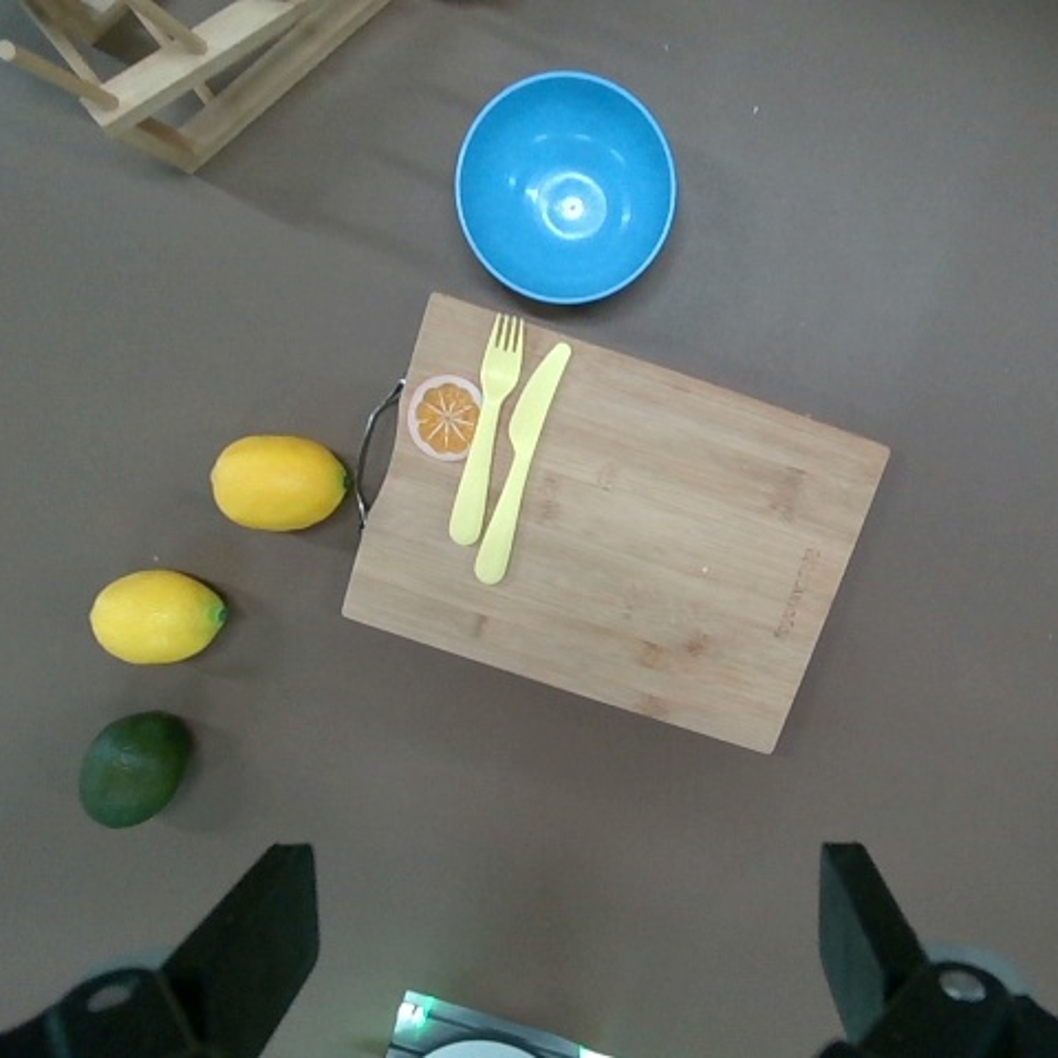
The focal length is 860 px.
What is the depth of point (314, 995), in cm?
67.7
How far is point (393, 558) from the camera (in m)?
0.603
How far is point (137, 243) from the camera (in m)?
0.578
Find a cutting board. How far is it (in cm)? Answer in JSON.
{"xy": [662, 552], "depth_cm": 59.9}
